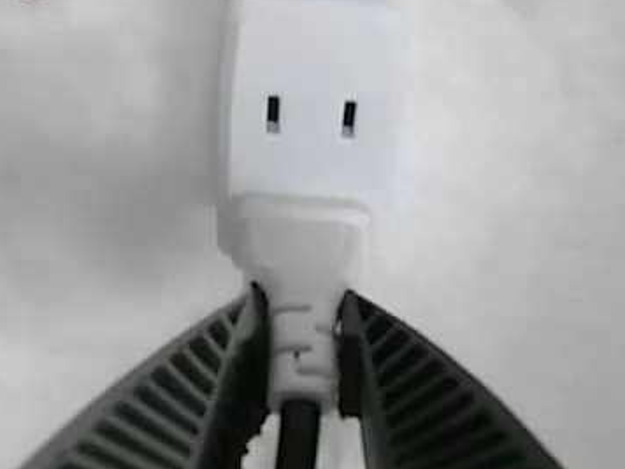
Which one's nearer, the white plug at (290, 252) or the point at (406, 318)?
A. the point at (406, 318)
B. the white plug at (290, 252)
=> B
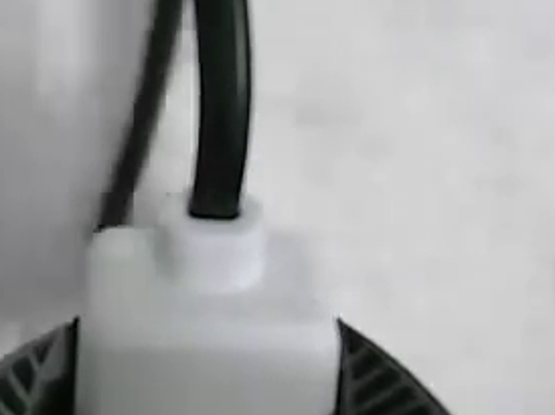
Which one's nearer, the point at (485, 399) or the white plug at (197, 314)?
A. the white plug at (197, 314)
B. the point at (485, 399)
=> A
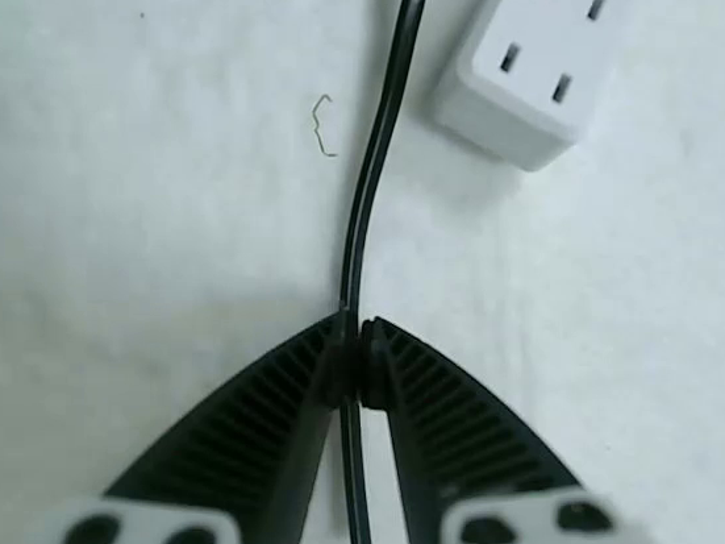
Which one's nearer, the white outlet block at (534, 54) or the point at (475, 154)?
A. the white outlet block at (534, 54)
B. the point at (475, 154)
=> A
